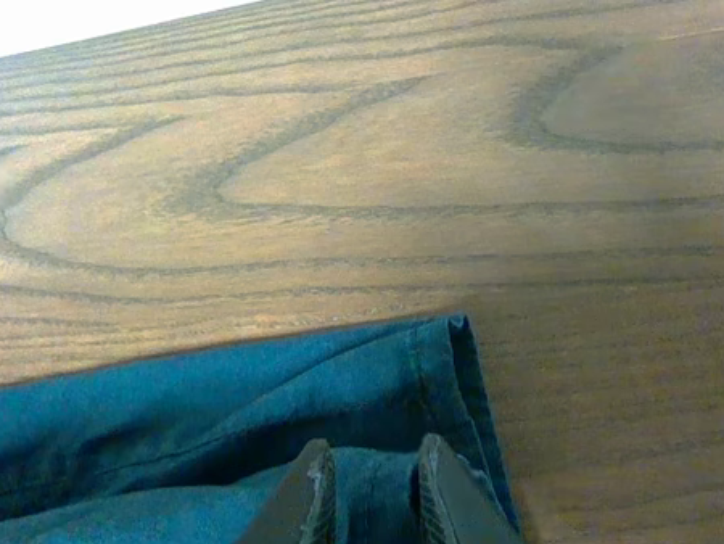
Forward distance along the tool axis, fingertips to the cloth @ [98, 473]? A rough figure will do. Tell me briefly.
6 cm from the fingertips.

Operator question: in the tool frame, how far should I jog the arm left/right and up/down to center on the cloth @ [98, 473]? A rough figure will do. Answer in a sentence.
It's 10 cm left and 6 cm down in the gripper's frame.

